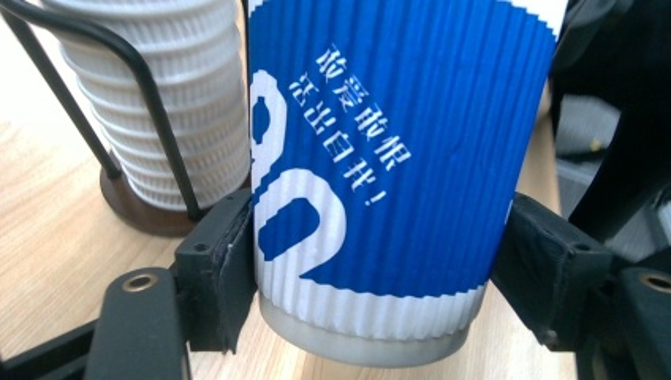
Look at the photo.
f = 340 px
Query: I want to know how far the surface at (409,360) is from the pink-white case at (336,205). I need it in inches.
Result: Not in frame
Query: Find the distance between the cup at (396,159) and the camera. I need it in inches.
Result: 2.2
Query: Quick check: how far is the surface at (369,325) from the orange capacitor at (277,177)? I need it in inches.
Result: Not in the image
